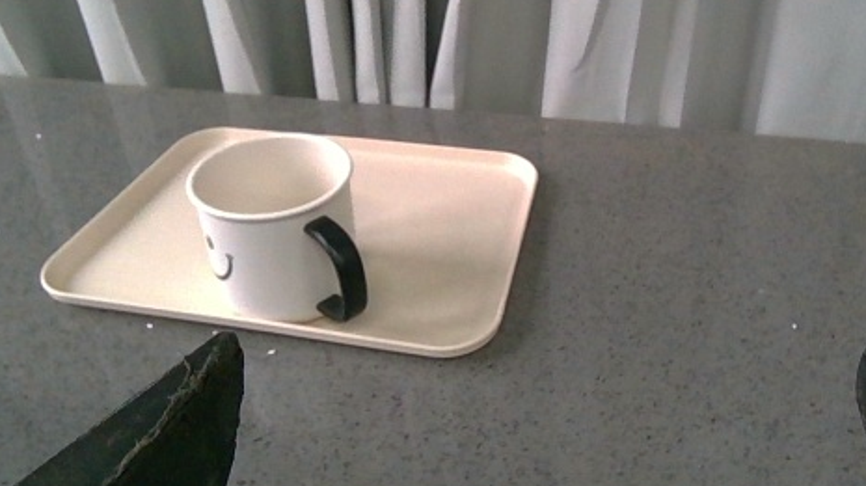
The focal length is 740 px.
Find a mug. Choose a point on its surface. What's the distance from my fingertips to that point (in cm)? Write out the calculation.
Where the fingertips would meet: at (548, 357), depth ≈ 10.0 cm
Mug: at (263, 267), depth ≈ 42.0 cm
Forward = object depth - fingertip depth = 42.0 - 10.0 = 32.0 cm
Right of the fingertips ≈ -13.7 cm
Down from the fingertips ≈ 2.1 cm
Total distance = √(forward² + right² + down²) = √(32.0² + (-13.7)² + 2.1²) = 34.9 cm
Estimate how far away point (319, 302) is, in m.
0.441
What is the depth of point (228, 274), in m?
0.431
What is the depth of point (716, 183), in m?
0.594
